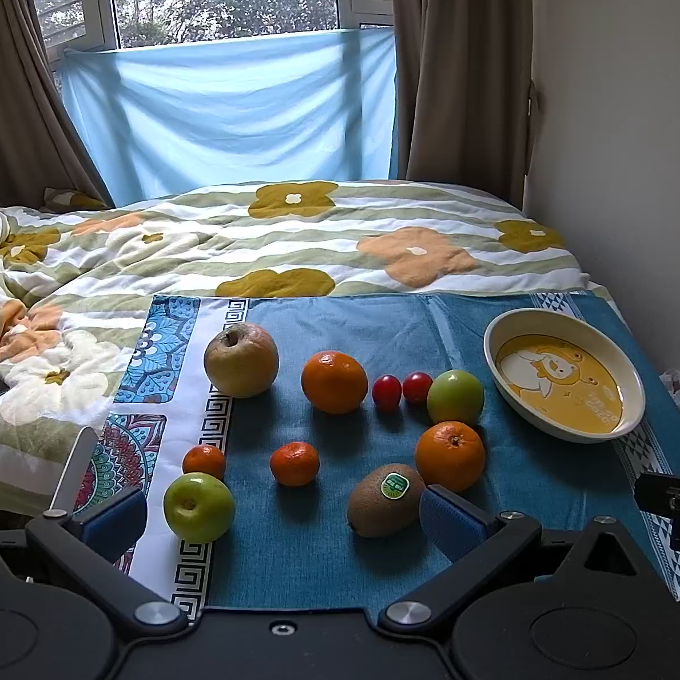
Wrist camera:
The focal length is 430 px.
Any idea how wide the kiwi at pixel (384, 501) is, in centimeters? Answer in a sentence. A gripper closing on the kiwi at pixel (384, 501) needs an opening of about 6.4 cm.
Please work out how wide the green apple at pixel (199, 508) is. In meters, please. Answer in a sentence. Side to side, the width of the green apple at pixel (199, 508) is about 0.053 m.
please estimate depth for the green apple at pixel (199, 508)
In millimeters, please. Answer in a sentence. The z-distance from the camera to the green apple at pixel (199, 508) is 294 mm.
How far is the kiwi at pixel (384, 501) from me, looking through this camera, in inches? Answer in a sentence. The depth of the kiwi at pixel (384, 501) is 11.7 in.
